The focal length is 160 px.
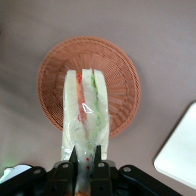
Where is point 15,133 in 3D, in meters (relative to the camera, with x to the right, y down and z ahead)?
(-0.302, 0.129, 0.595)

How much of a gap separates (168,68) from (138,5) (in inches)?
7.19

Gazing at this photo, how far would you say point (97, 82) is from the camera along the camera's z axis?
18.3 cm

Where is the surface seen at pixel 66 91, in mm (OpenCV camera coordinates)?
(-34, -7, 176)

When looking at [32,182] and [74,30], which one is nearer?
[32,182]

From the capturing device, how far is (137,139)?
0.505 m

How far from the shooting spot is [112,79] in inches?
18.02

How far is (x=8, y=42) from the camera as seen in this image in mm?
509

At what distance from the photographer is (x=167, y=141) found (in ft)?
1.579

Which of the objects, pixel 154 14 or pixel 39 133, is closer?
pixel 154 14

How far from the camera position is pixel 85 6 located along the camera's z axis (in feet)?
1.429

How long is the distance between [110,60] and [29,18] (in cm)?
26.9

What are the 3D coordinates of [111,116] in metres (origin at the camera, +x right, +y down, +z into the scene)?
(0.040, 0.055, 0.473)

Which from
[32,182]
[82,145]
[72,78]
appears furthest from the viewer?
[72,78]

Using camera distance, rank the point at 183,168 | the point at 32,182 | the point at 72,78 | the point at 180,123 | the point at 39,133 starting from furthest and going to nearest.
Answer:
the point at 39,133 > the point at 183,168 > the point at 180,123 > the point at 72,78 > the point at 32,182

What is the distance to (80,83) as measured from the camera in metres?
0.181

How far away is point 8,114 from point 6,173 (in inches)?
9.40

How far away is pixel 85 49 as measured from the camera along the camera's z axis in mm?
444

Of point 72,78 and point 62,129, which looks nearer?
point 72,78

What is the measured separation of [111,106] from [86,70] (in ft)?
0.971

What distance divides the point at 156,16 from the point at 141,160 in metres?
0.440

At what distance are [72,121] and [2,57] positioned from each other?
19.34 inches

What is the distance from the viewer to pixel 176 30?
405 mm
